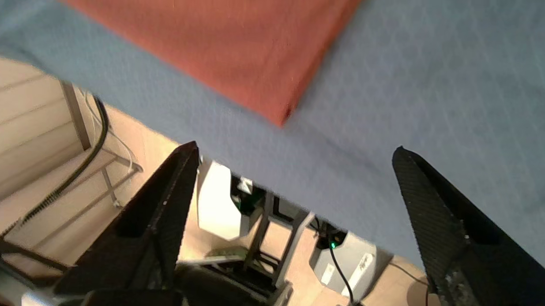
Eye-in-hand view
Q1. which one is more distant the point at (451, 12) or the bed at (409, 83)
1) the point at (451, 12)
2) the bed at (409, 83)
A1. 2

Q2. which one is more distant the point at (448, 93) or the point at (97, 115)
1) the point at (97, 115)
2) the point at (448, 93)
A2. 1

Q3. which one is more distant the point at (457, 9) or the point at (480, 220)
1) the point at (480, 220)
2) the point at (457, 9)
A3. 2

